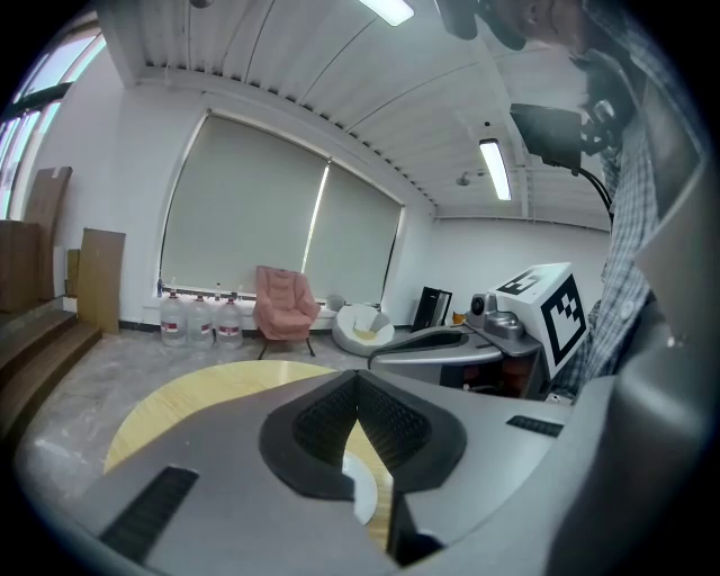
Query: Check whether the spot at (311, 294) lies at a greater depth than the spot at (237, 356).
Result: yes
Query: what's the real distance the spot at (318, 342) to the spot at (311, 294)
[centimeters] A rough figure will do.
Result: 66 centimetres
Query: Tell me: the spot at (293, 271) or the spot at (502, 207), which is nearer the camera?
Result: the spot at (293, 271)
